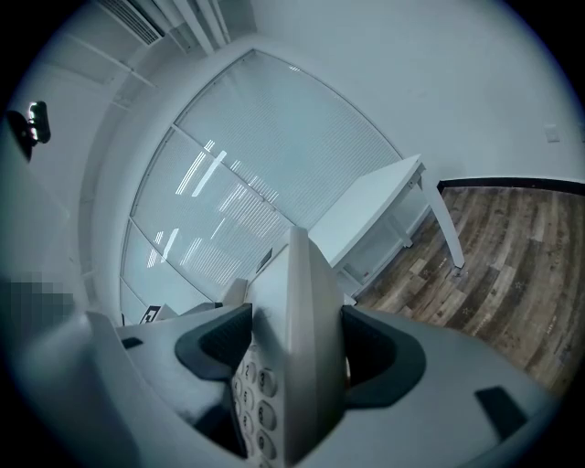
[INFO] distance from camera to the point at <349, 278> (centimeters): 111.9
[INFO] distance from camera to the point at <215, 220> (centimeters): 106.2
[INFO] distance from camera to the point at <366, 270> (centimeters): 112.4
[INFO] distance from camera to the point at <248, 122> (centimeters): 91.8
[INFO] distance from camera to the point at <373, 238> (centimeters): 107.1
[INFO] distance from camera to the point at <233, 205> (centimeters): 103.9
